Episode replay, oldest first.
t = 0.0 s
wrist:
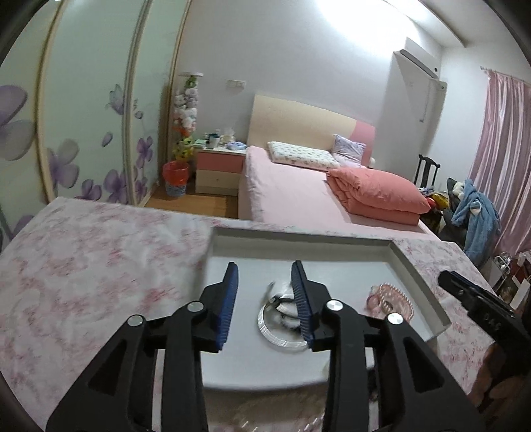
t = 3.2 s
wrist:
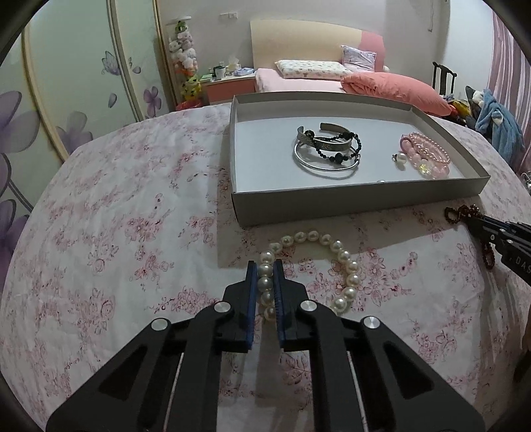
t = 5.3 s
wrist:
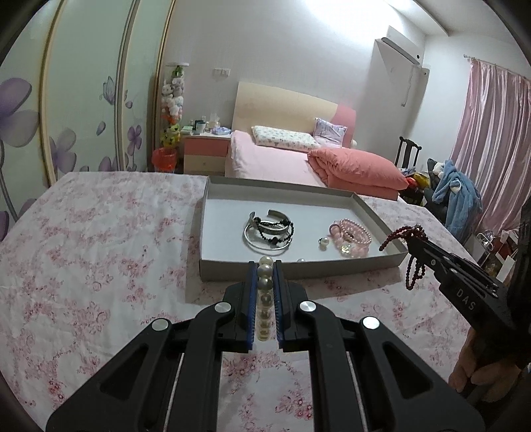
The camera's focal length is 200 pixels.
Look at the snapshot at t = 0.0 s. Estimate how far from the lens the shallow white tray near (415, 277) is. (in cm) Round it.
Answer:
roughly 27 centimeters
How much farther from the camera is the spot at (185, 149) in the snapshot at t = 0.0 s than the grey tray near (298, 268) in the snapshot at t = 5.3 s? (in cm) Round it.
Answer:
159 centimeters
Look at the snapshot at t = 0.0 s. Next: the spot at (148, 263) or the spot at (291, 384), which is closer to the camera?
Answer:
the spot at (291, 384)
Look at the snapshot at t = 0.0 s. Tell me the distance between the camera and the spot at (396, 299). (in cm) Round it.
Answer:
roughly 24 centimeters
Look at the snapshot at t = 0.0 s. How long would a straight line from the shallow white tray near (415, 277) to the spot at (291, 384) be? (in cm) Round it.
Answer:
roughly 28 centimeters
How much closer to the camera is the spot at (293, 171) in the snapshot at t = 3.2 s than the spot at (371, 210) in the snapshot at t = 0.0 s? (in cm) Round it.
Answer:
99 centimeters
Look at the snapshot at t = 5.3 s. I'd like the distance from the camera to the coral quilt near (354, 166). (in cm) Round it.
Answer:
roughly 126 centimeters
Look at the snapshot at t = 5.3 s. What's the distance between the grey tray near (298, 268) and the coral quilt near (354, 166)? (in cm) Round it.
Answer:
roughly 123 centimeters
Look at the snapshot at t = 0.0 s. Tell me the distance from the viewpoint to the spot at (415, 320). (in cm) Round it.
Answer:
roughly 22 centimeters
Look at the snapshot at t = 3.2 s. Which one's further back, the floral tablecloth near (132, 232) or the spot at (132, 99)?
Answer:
the spot at (132, 99)
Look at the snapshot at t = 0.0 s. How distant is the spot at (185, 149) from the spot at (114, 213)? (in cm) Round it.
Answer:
roughly 173 centimeters
